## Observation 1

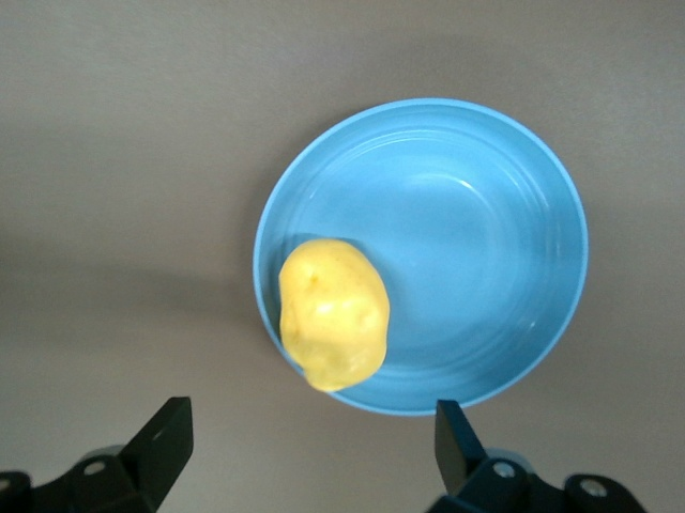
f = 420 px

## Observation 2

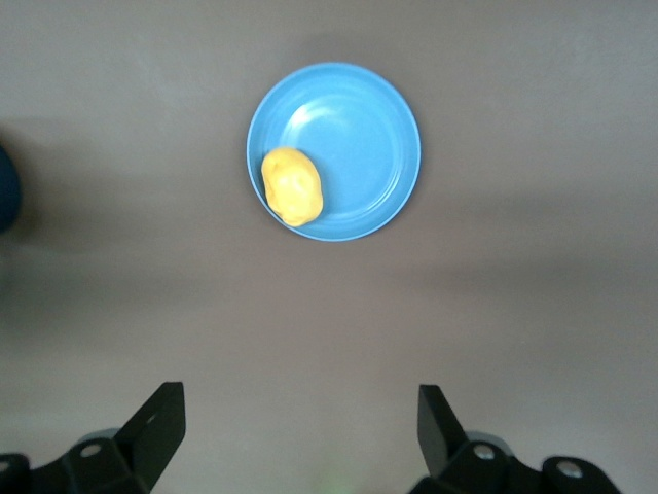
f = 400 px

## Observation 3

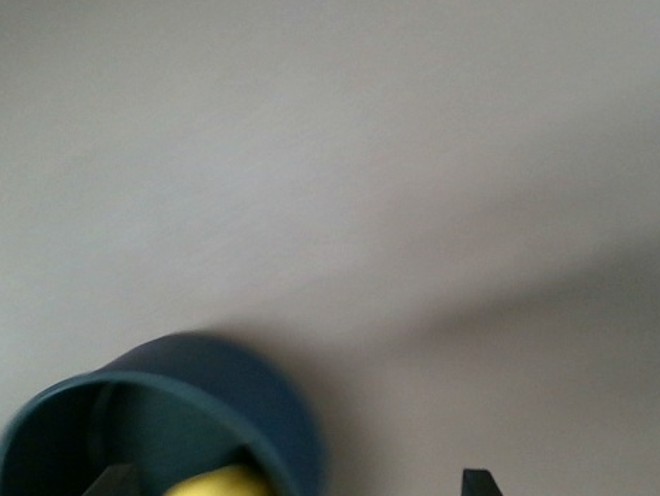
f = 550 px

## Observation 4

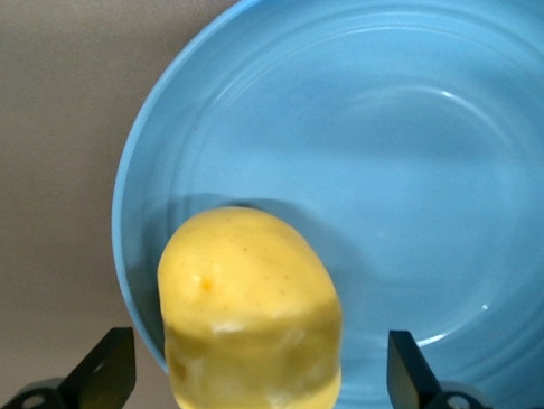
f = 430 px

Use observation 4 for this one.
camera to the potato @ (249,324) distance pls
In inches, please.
5.4

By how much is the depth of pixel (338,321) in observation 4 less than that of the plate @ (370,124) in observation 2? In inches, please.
12.2

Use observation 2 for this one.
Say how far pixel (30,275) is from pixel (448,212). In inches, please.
22.6

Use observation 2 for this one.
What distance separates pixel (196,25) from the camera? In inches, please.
17.4

